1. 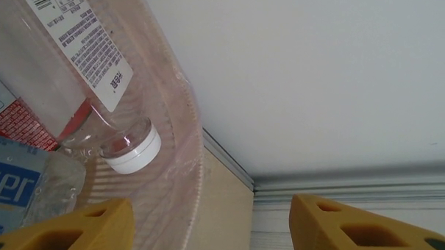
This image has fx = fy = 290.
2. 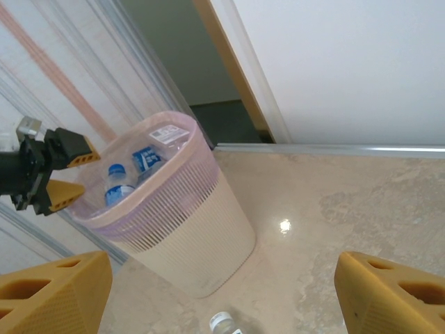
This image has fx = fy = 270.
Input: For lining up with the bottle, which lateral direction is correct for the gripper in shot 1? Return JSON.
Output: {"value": "left"}
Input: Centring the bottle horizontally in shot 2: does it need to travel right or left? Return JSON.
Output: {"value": "right"}
